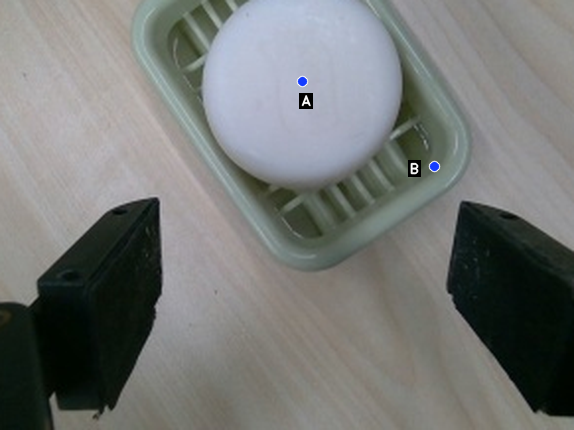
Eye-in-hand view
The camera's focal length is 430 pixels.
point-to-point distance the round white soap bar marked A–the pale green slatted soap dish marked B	0.060 metres.
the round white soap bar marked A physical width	0.063 metres.
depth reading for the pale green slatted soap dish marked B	0.155 metres.
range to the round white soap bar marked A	0.134 metres.
